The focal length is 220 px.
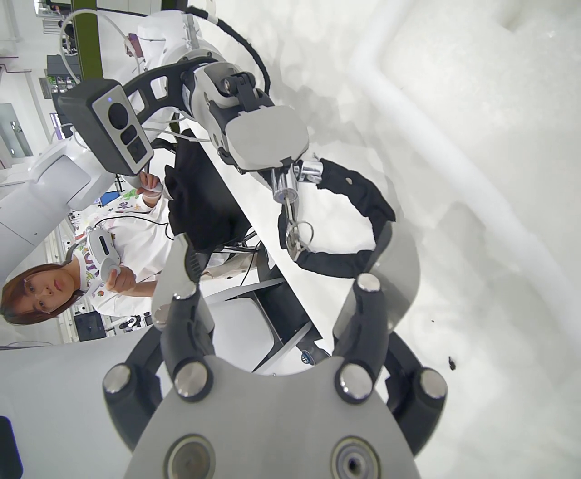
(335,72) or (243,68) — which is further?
(243,68)

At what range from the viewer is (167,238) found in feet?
2.507

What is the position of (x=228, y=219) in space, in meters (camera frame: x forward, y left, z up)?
(0.653, 0.160, 0.042)

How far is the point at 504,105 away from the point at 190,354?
0.182 metres

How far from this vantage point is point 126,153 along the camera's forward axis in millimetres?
151

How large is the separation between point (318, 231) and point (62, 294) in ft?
2.828

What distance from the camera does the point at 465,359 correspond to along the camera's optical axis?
7.44 inches

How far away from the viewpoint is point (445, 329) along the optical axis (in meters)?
0.197

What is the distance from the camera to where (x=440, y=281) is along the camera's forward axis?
0.189 metres

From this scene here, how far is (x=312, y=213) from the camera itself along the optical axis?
293 millimetres

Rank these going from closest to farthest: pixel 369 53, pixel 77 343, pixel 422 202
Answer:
pixel 369 53 < pixel 422 202 < pixel 77 343

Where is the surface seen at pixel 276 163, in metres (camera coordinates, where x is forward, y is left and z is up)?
(0.138, 0.003, 0.044)

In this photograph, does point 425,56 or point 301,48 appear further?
point 301,48

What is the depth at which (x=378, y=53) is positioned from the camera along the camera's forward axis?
0.444ft

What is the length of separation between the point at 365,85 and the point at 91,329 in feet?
16.167

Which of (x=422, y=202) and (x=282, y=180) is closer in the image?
(x=282, y=180)

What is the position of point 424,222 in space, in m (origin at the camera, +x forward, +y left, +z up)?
(0.185, -0.126, 0.010)

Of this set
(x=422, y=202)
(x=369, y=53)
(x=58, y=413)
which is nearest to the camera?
(x=369, y=53)

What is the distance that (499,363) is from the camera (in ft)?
0.542

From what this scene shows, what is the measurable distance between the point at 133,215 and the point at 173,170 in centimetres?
42.2

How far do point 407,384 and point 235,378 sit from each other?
0.191ft

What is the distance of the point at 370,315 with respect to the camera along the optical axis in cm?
7.1

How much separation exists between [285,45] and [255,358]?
0.552 meters
